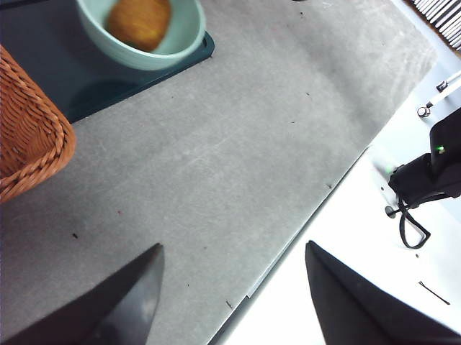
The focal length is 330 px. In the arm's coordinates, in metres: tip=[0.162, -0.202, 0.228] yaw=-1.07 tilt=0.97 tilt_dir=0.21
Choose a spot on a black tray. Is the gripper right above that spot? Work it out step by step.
Black tray: pixel (42, 32)
Where the gripper would land: (148, 324)
Gap right in the image ≈ -0.159 m
Gap up in the image ≈ 0.285 m
Image right, in the arm's axes = (cos(yaw), sin(yaw)) = (cos(-1.07), sin(-1.07)) = (0.480, -0.877)
Image up, in the arm's axes = (-sin(yaw), cos(yaw)) = (0.877, 0.480)
Move = gap right × image right + gap up × image up = -0.159 × (0.480, -0.877) + 0.285 × (0.877, 0.480) = (0.174, 0.276) m
Target = tip + move = (0.162, -0.202) + (0.174, 0.276) = (0.336, 0.074) m
Distance to move = √(0.174² + 0.276²) = 0.326 m
Lined up (within 0.02 m)? 0.326 ≥ 0.02, so no
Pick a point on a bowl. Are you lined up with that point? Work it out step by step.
Bowl: pixel (183, 39)
Where the gripper would land: (148, 324)
Gap right in the image ≈ -0.011 m, after correcting for the viewing angle (in raw pixels, the point is right of the landing spot)
Gap up in the image ≈ 0.285 m
Image right, in the arm's axes = (cos(yaw), sin(yaw)) = (cos(-1.07), sin(-1.07)) = (0.480, -0.877)
Image up, in the arm's axes = (-sin(yaw), cos(yaw)) = (0.877, 0.480)
Move = gap right × image right + gap up × image up = -0.011 × (0.480, -0.877) + 0.285 × (0.877, 0.480) = (0.245, 0.146) m
Target = tip + move = (0.162, -0.202) + (0.245, 0.146) = (0.407, -0.056) m
Distance to move = √(0.245² + 0.146²) = 0.285 m
Lined up (within 0.02 m)? 0.285 ≥ 0.02, so no
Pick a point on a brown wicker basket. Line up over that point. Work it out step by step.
Brown wicker basket: pixel (37, 139)
Where the gripper would land: (148, 324)
Gap right in the image ≈ -0.117 m
Gap up in the image ≈ 0.129 m
Image right, in the arm's axes = (cos(yaw), sin(yaw)) = (cos(-1.07), sin(-1.07)) = (0.480, -0.877)
Image up, in the arm's axes = (-sin(yaw), cos(yaw)) = (0.877, 0.480)
Move = gap right × image right + gap up × image up = -0.117 × (0.480, -0.877) + 0.129 × (0.877, 0.480) = (0.057, 0.165) m
Target = tip + move = (0.162, -0.202) + (0.057, 0.165) = (0.219, -0.037) m
Distance to move = √(0.057² + 0.165²) = 0.175 m
Already lined up (within 0.02 m)? 0.175 ≥ 0.02, so no
